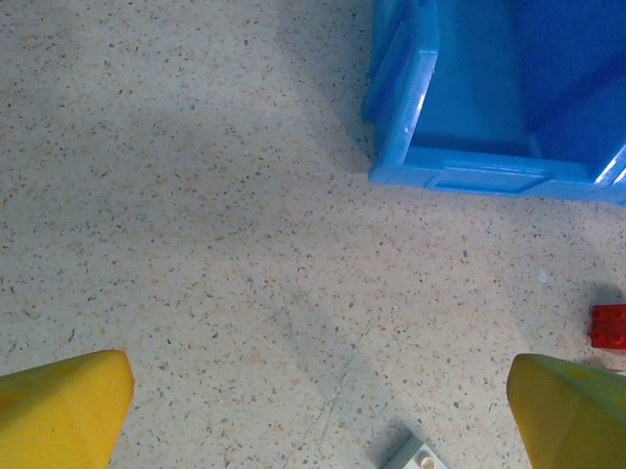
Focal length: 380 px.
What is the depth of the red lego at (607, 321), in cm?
26.5
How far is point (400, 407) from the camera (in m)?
0.249
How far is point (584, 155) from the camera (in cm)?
25.3
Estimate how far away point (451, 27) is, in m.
0.323
